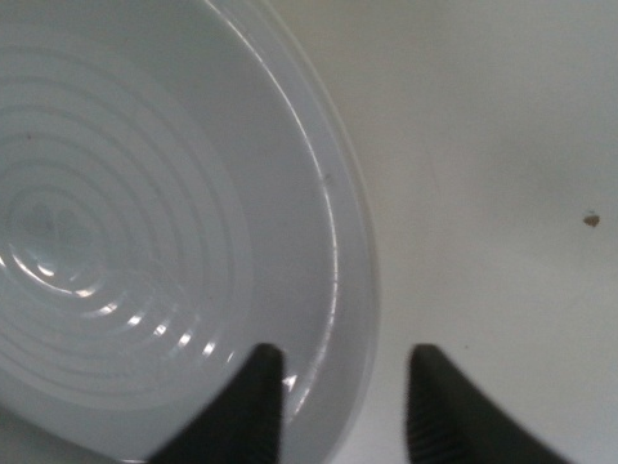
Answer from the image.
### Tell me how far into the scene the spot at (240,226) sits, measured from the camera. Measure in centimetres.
Around 16.1 cm.

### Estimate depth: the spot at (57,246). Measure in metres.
The camera is 0.183 m from the spot at (57,246).

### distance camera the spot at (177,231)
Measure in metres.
About 0.168 m.

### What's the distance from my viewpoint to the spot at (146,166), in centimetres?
16.3 cm or so.

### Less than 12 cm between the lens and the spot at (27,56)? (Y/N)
N

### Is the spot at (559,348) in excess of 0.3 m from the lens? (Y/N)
N

